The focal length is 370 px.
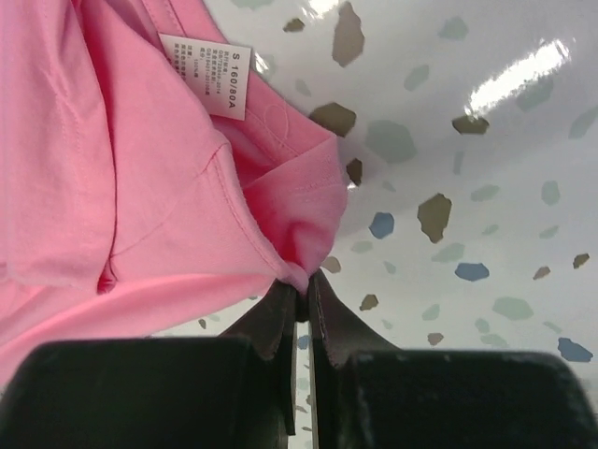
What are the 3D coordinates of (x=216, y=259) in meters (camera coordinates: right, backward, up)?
(-0.046, -0.187, -0.015)

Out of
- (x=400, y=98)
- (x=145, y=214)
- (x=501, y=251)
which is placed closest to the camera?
(x=400, y=98)

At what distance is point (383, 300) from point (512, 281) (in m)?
0.067

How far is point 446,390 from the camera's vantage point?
0.031 metres

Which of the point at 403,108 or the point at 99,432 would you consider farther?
the point at 403,108

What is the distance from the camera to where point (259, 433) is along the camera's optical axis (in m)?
0.053

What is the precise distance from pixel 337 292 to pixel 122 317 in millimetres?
137

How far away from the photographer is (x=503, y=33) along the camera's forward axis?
0.427 feet

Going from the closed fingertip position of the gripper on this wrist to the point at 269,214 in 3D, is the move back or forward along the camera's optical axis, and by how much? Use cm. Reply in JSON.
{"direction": "forward", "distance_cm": 2.0}

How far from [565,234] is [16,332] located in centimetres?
34.2

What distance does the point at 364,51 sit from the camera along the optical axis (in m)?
0.145

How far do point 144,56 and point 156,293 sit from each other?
128 millimetres

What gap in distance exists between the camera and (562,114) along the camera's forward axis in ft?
0.455

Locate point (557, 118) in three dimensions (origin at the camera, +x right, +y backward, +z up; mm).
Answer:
(97, -140, 43)

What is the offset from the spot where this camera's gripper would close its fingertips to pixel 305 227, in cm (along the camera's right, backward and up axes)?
(0.1, -1.4, 1.9)

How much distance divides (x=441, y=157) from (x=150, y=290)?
0.577 feet

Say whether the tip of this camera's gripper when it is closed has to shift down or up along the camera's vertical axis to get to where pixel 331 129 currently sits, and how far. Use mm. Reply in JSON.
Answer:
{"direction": "up", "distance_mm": 63}

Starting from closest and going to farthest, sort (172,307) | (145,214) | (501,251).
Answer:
(501,251) < (145,214) < (172,307)

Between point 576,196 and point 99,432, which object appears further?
point 576,196

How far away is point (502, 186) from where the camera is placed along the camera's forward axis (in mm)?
159

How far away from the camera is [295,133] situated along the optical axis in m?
0.168

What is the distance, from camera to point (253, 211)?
0.172m

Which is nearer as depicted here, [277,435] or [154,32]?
[277,435]

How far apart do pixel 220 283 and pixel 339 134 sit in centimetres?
10.3

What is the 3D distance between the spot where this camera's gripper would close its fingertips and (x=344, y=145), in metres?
0.062

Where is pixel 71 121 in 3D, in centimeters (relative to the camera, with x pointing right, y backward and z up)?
(-12.0, -18.5, 5.6)

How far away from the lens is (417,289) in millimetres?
200
